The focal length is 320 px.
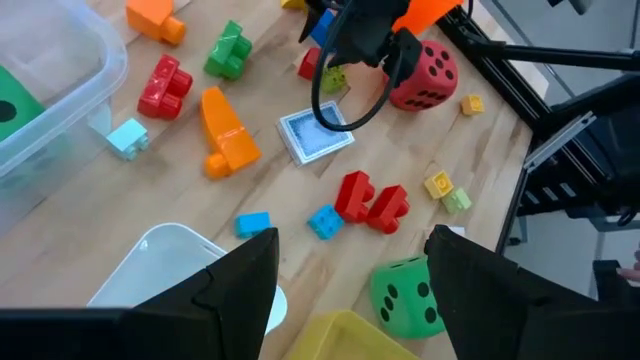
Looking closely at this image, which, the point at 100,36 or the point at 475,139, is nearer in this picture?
the point at 100,36

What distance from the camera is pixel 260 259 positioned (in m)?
0.083

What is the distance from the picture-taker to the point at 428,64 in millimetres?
466

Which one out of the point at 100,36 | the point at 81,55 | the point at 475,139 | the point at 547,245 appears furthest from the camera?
the point at 547,245

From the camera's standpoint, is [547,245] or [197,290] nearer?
[197,290]

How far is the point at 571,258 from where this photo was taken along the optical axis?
2.096 meters

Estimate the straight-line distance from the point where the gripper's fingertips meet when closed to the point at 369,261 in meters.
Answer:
0.339

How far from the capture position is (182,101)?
376 millimetres

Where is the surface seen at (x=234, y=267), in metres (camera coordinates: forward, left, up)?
(0.075, 0.021, -0.020)

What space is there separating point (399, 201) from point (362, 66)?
0.228 m

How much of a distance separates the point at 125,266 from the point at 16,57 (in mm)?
247

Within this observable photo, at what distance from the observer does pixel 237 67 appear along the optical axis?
1.289 ft

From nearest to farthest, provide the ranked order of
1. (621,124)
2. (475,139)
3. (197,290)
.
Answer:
1. (197,290)
2. (475,139)
3. (621,124)

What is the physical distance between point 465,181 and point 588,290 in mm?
2248

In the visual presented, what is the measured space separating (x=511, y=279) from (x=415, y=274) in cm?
32.1

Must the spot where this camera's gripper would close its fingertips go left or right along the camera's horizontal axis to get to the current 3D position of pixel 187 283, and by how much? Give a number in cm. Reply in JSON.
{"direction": "left", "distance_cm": 3.9}

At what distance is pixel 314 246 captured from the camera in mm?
404

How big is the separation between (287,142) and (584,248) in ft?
8.508

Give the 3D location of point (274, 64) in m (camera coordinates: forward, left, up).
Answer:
(0.446, 0.067, 0.164)

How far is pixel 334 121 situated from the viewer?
443mm

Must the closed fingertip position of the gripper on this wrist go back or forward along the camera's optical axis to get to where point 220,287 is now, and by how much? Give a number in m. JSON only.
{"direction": "back", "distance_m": 0.044}

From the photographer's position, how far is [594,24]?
315.0 centimetres

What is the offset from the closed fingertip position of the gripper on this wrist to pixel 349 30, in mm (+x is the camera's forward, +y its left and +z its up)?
(196, -15, 164)

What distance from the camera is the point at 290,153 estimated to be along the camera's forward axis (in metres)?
0.418

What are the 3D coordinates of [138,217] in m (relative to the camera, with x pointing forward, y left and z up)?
(0.328, 0.188, -0.035)

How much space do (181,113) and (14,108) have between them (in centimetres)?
15.3

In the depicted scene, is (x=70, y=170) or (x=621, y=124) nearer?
(x=70, y=170)
